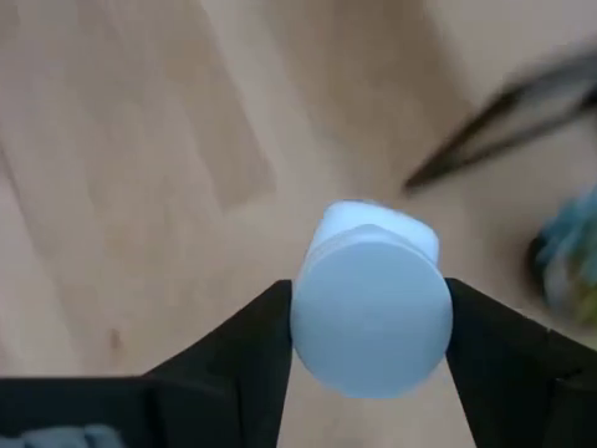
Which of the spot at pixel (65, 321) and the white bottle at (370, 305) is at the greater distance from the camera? the spot at pixel (65, 321)
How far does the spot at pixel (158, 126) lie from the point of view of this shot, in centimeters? about 33.0 centimeters
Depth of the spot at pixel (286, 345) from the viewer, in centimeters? about 9.1 centimeters
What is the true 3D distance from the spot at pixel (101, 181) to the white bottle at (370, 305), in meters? about 0.294 meters
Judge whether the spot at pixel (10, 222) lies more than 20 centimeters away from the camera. yep
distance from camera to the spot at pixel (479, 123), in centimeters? about 33.7 centimeters
